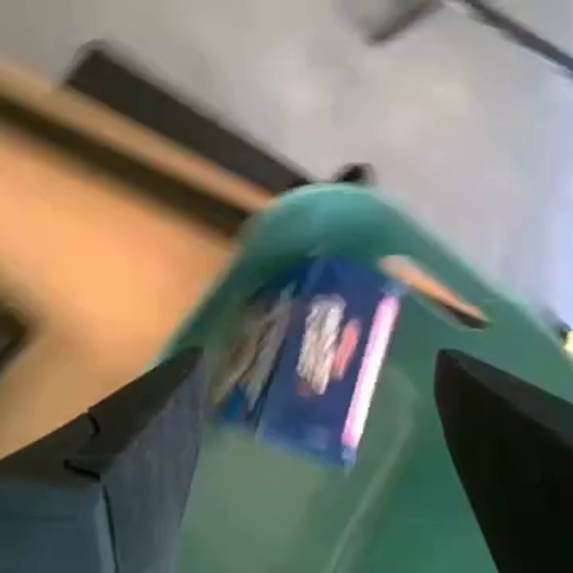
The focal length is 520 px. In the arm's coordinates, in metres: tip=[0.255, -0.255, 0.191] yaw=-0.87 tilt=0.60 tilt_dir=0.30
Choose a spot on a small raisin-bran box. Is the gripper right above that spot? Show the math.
Small raisin-bran box: at (296, 389)
Going straight down, the gripper lands at: (229, 377)
Offset right in the image ≈ 0.016 m
Offset up in the image ≈ -0.004 m
Image right, in the arm's axes = (cos(yaw), sin(yaw)) = (cos(-0.87), sin(-0.87)) = (0.645, -0.764)
Image up, in the arm's axes = (-sin(yaw), cos(yaw)) = (0.764, 0.645)
Move = offset right · image right + offset up · image up = 0.016 · (0.645, -0.764) + (-0.004) · (0.764, 0.645) = (0.007, -0.015) m
Goal = tip + move = (0.255, -0.255) + (0.007, -0.015) = (0.262, -0.270) m
Distance to move = √(0.007² + (-0.015)²) = 0.017 m
Lined up (within 0.02 m)? 0.017 < 0.02, so yes
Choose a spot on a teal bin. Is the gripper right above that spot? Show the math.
Teal bin: at (285, 514)
Going straight down, the gripper lands at: (229, 377)
Offset right in the image ≈ 0.048 m
Offset up in the image ≈ -0.077 m
Image right, in the arm's axes = (cos(yaw), sin(yaw)) = (cos(-0.87), sin(-0.87)) = (0.645, -0.764)
Image up, in the arm's axes = (-sin(yaw), cos(yaw)) = (0.764, 0.645)
Move = offset right · image right + offset up · image up = 0.048 · (0.645, -0.764) + (-0.077) · (0.764, 0.645) = (-0.028, -0.086) m
Goal = tip + move = (0.255, -0.255) + (-0.028, -0.086) = (0.227, -0.341) m
Distance to move = √((-0.028)² + (-0.086)²) = 0.090 m
Lined up (within 0.02 m)? 0.090 ≥ 0.02, so no
